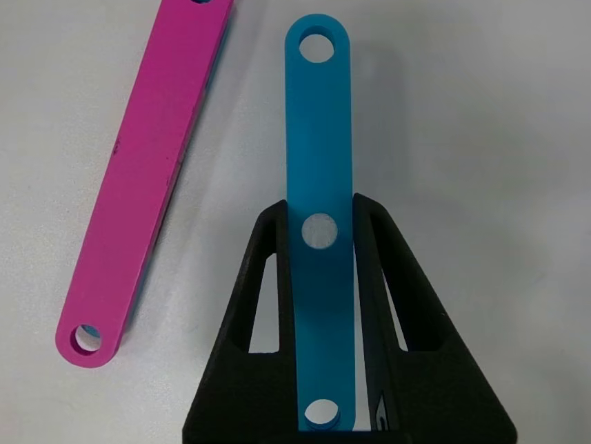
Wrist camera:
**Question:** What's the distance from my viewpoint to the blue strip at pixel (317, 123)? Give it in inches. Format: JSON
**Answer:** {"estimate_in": 5.0}

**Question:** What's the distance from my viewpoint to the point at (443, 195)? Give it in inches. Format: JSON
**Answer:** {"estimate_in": 5.8}

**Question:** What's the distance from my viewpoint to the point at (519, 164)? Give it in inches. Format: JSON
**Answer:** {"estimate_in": 5.9}

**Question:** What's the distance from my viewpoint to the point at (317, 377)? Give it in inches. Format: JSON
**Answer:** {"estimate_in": 5.1}

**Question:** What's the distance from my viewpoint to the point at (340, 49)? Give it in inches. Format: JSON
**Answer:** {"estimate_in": 5.0}

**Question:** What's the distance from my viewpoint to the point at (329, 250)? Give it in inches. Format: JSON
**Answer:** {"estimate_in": 5.1}

